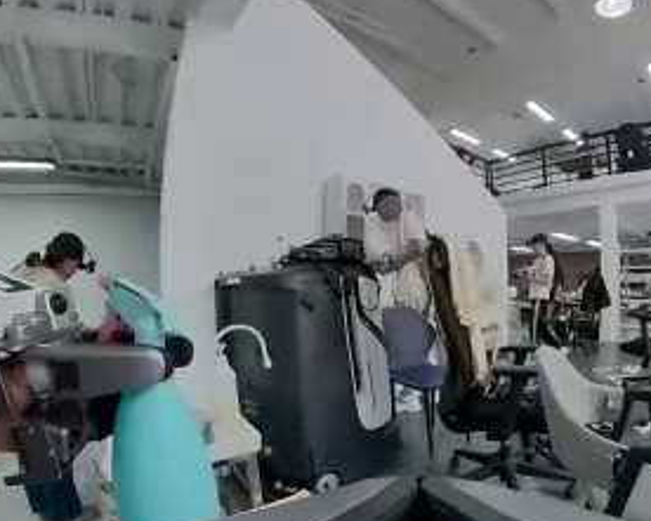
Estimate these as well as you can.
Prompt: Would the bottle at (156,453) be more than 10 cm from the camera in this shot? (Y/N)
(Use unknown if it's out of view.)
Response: Y

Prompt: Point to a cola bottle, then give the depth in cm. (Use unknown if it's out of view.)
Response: unknown

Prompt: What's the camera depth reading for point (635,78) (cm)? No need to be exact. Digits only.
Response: 531

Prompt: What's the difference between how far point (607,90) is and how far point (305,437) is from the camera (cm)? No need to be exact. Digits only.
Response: 450

